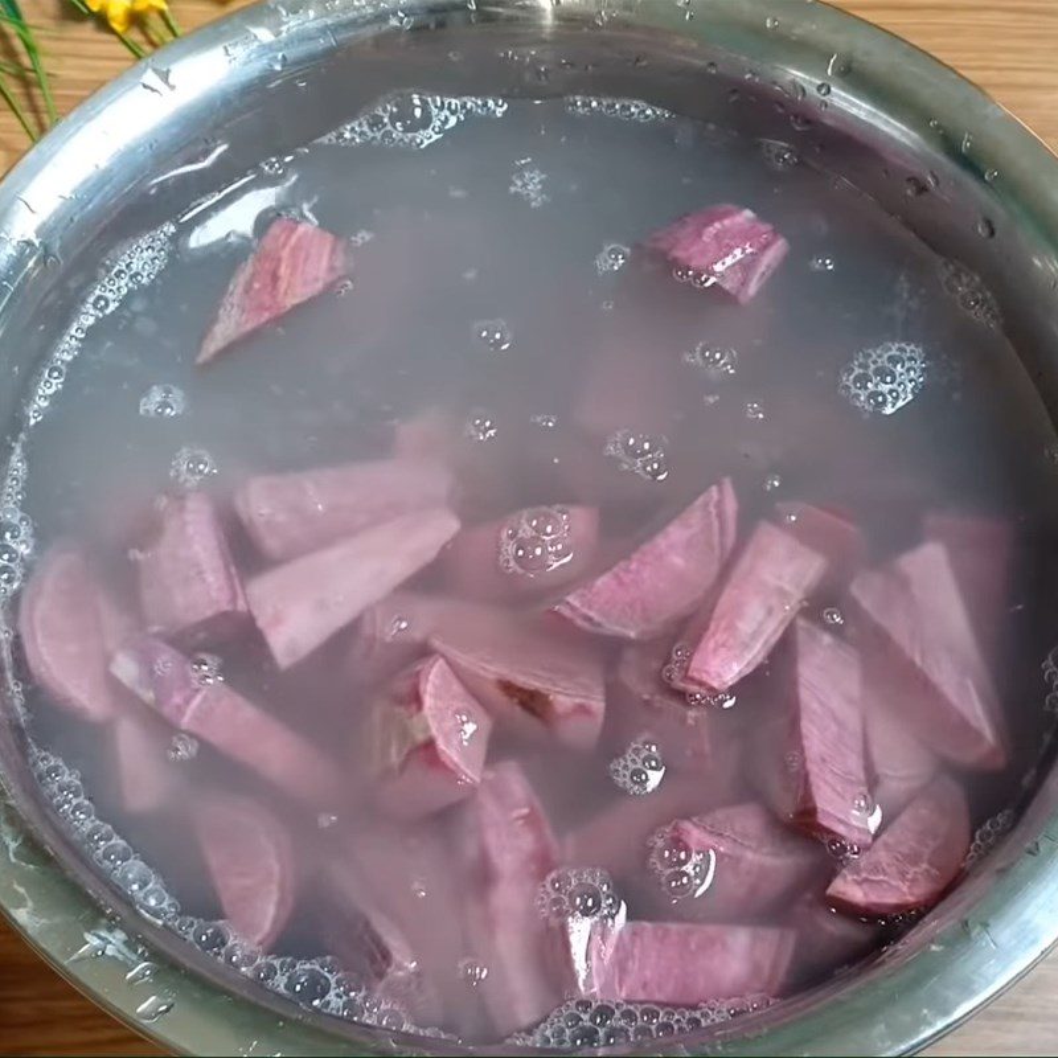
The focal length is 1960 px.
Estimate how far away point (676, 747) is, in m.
0.498
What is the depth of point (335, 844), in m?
0.496
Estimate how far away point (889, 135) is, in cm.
54.3
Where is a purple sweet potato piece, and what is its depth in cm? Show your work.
Position in the image: (511, 899)
Edges: (497, 765), (521, 1026)
Size in the image = √((521 - 497)² + (1026 - 765)²) = 262 px
Physical size ≈ 6.5 cm
Depth = focal length × physical size / size in the image = 1960 × 6.5 / 262 = 48.6 cm
